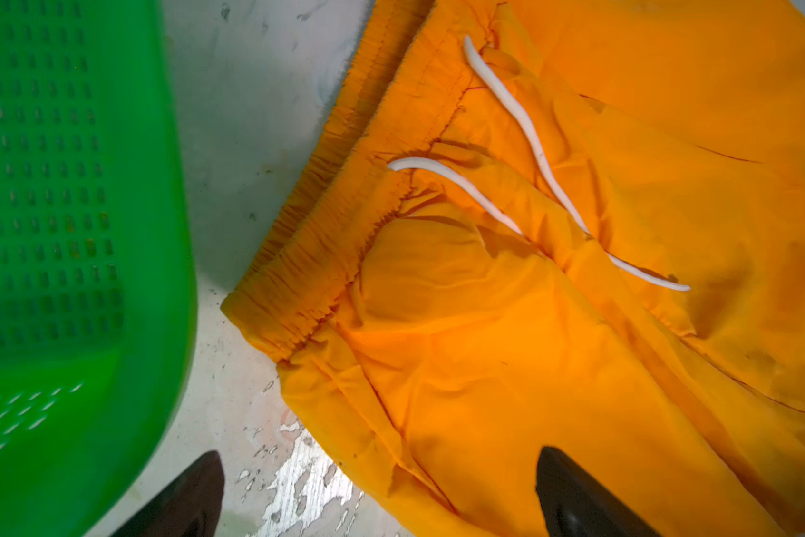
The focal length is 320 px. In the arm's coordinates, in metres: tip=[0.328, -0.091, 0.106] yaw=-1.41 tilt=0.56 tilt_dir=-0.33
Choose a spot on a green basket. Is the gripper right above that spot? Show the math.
Green basket: pixel (65, 302)
Spot straight below the gripper: (334, 381)
Gap right in the image ~ -0.124 m
Gap up in the image ~ 0.040 m
Image right, in the arm's axes = (cos(yaw), sin(yaw)) = (cos(-1.41), sin(-1.41)) = (0.160, -0.987)
Image up, in the arm's axes = (-sin(yaw), cos(yaw)) = (0.987, 0.160)
Move = gap right * image right + gap up * image up = -0.124 * (0.160, -0.987) + 0.040 * (0.987, 0.160) = (0.020, 0.129) m
Target = tip + move = (0.328, -0.091) + (0.020, 0.129) = (0.348, 0.038) m
Length of the move = sqrt(0.020**2 + 0.129**2) = 0.131 m
Lined up (within 0.02 m)? 0.131 >= 0.02, so no
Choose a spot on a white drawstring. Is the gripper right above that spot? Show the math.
White drawstring: pixel (408, 163)
Spot straight below the gripper: (334, 381)
Gap right in the image ~ 0.041 m
Gap up in the image ~ 0.111 m
Image right, in the arm's axes = (cos(yaw), sin(yaw)) = (cos(-1.41), sin(-1.41)) = (0.160, -0.987)
Image up, in the arm's axes = (-sin(yaw), cos(yaw)) = (0.987, 0.160)
Move = gap right * image right + gap up * image up = 0.041 * (0.160, -0.987) + 0.111 * (0.987, 0.160) = (0.116, -0.023) m
Target = tip + move = (0.328, -0.091) + (0.116, -0.023) = (0.444, -0.114) m
Length of the move = sqrt(0.116**2 + (-0.023)**2) = 0.118 m
Lined up (within 0.02 m)? 0.118 >= 0.02, so no
